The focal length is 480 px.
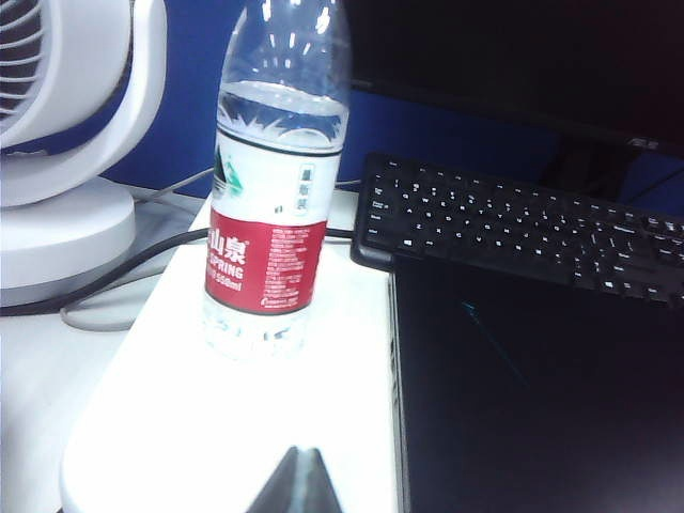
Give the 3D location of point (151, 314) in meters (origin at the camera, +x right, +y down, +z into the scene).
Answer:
(-0.122, 0.035, 0.298)

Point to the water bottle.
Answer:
(273, 192)

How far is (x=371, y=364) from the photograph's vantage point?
12.08 inches

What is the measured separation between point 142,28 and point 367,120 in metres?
0.28

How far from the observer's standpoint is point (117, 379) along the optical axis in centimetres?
24.6

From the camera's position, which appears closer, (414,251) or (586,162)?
(414,251)

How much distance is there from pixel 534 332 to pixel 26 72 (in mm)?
356

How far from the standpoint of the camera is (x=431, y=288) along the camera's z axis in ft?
1.15

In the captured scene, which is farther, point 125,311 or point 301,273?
point 125,311

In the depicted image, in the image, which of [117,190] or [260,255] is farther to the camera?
[117,190]

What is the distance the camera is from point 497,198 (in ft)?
1.63

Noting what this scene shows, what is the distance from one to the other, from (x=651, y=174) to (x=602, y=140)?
0.713ft

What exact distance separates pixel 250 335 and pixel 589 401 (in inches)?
7.55

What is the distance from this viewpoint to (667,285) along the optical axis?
458 mm

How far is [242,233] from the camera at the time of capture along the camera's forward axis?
0.24 m

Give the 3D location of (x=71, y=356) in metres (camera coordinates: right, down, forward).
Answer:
(-0.184, 0.065, 0.321)

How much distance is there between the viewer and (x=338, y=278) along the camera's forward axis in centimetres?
39.7

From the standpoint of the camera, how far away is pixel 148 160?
0.59 meters
